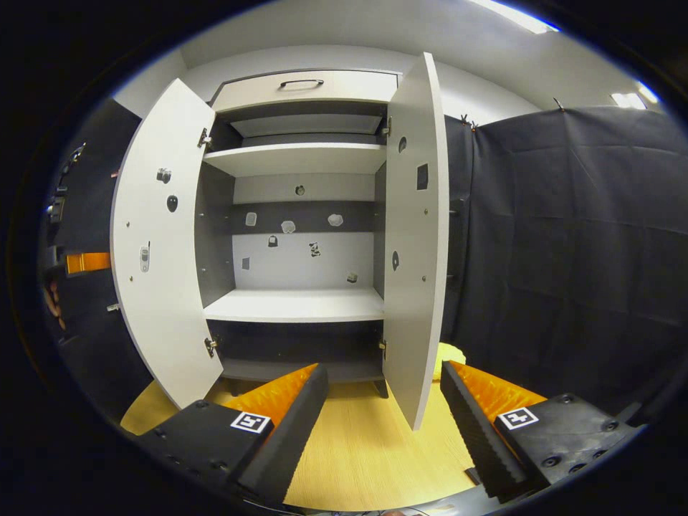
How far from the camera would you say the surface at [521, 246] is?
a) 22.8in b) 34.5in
a
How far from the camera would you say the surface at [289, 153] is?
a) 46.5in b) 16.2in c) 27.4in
b
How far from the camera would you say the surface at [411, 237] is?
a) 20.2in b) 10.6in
b
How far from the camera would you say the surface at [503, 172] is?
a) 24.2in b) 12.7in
a
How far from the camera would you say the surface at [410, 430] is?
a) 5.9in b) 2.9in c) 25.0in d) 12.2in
d
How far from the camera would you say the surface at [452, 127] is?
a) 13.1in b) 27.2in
b
